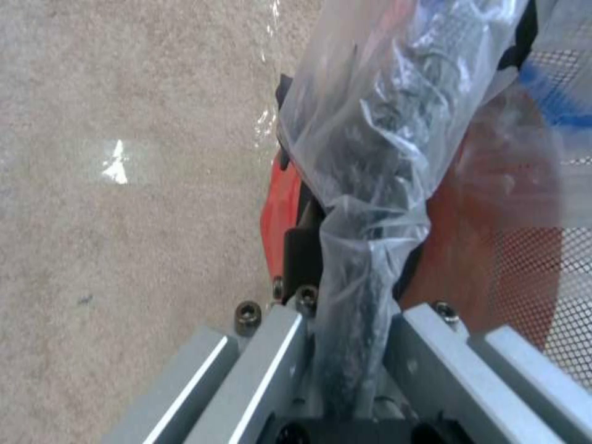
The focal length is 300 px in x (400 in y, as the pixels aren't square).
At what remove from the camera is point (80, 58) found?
0.37 meters

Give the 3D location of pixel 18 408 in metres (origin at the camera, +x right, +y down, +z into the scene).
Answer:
(-0.317, 0.163, 0.339)

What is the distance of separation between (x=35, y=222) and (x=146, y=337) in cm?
16.1

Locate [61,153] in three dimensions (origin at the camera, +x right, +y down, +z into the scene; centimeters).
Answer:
(-28.3, -5.9, 35.8)

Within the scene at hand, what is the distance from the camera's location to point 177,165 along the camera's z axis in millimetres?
396

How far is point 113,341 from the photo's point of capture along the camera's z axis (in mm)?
358

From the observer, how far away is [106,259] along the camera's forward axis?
1.192 feet

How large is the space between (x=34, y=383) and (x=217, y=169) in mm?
284

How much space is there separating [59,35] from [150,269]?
23.9 centimetres

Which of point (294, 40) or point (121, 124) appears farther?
point (294, 40)

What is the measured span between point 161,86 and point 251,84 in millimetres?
121

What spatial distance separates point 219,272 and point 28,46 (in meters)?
0.30

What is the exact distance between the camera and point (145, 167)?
38.4 centimetres

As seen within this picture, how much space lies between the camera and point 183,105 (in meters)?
0.40

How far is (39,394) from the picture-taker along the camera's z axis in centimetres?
34.4

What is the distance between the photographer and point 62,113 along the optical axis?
0.36 meters

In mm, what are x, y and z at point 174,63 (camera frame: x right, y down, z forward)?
(-164, -156, 402)

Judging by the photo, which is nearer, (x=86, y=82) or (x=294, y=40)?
(x=86, y=82)

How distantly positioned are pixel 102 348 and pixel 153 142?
0.654ft

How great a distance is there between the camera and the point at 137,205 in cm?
37.8

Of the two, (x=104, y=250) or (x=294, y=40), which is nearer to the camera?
(x=104, y=250)
